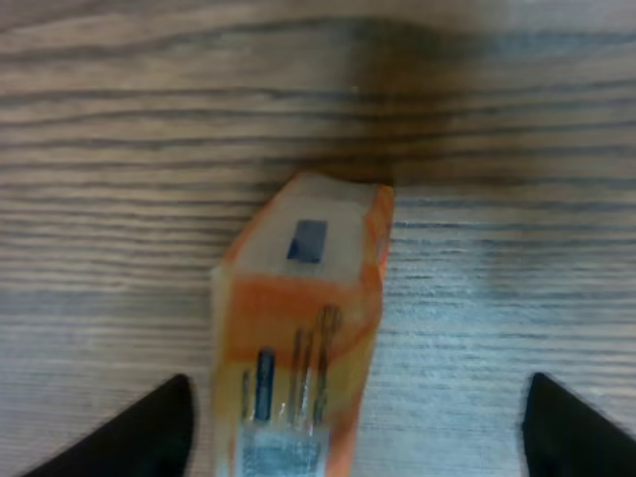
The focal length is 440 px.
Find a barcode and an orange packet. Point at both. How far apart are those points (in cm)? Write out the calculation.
Barcode: pixel (283, 457), depth ≈ 6.9 cm
Orange packet: pixel (298, 275), depth ≈ 6.3 cm
Offset in the image plane ≈ 3.0 cm
Depth offset = 6.9 − 6.3 = 0.6 cm
Total distance = √(offset in the image plane² + depth offset²) = √(3.0² + 0.6²) = 3.1 cm
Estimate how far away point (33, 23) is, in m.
0.104
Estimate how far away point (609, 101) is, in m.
0.091
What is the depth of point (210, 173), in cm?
11.2
